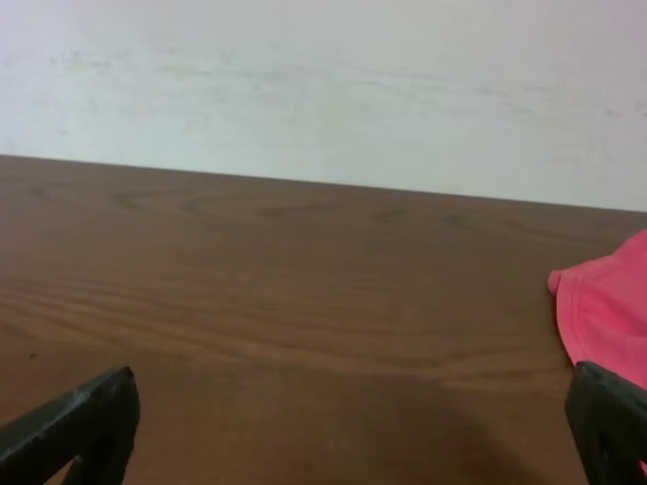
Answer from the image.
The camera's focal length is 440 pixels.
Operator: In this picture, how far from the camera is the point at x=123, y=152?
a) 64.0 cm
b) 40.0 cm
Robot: a
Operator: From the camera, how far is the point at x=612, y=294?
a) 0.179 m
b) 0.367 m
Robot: b
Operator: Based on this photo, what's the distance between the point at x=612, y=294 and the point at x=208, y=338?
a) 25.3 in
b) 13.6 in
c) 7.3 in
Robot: b
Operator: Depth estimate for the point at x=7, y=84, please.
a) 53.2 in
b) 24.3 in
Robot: b
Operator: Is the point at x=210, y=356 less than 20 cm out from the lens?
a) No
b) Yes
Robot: a
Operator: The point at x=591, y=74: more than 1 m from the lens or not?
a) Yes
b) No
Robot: b
